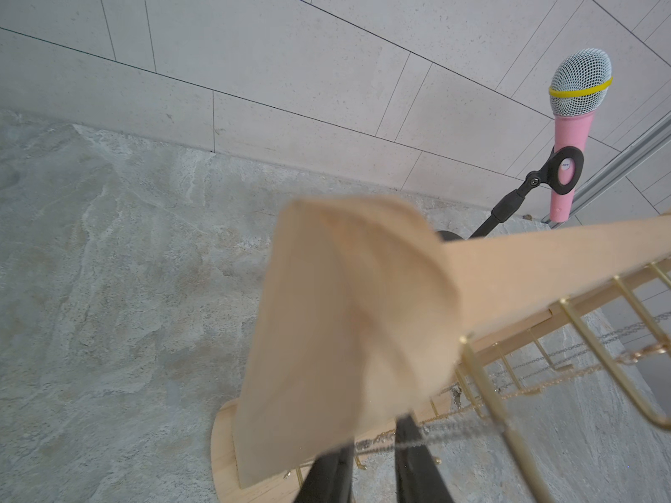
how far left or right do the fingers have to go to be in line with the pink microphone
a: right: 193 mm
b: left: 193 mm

a

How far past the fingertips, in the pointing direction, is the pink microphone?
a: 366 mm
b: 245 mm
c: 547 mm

b

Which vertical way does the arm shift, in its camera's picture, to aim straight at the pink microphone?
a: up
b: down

a

